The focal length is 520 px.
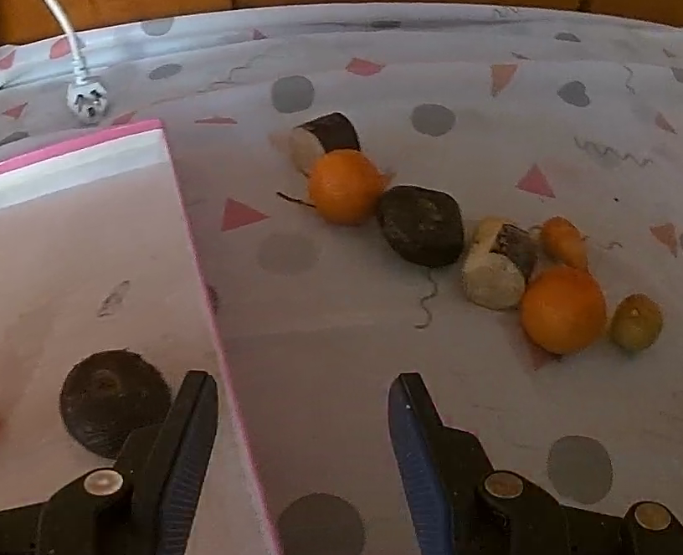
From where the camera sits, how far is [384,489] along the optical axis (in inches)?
6.92

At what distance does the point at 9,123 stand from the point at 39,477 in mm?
320

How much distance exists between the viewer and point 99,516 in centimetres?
6.8

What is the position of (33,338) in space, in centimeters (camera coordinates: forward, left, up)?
(20.9, 14.4, -3.1)

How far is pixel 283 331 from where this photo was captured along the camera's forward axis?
0.22 metres

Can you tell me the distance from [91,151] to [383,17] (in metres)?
0.31

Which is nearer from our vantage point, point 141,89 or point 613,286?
point 613,286

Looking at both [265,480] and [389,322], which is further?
[389,322]

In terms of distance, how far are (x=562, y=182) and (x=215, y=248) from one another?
220 millimetres

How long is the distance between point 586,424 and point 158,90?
0.37 meters

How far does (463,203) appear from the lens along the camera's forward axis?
29.0cm

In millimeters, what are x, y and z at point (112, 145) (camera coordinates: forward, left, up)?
(280, 137, 79)

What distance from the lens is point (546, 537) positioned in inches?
2.62

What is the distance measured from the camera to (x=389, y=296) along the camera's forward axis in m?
0.24

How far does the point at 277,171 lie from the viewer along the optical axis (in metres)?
0.30

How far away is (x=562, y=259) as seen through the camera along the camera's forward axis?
246 mm

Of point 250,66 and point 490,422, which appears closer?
point 490,422
